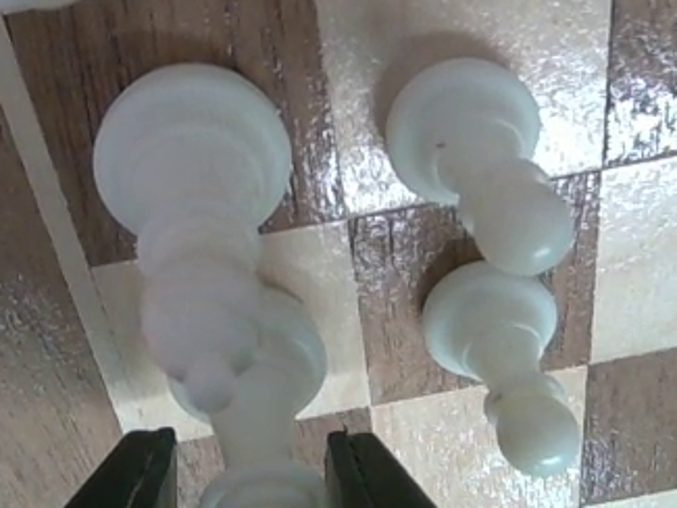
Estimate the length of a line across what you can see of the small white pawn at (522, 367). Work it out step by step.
True size ≈ 2.3 cm
Edges: (454, 273), (578, 445)
Size in the image = √((578 − 454)² + (445 − 273)²) = 212 px
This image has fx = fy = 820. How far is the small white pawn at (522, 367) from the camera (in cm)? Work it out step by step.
Distance from the camera = focal length × true size / size in the image = 820 × 2.3 / 212 = 8.9 cm
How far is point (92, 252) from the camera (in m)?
0.092
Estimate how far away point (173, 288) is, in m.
0.059
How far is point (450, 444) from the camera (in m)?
0.113
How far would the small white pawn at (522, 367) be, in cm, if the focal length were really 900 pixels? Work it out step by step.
Distance from the camera = focal length × true size / size in the image = 900 × 2.3 / 212 = 9.8 cm
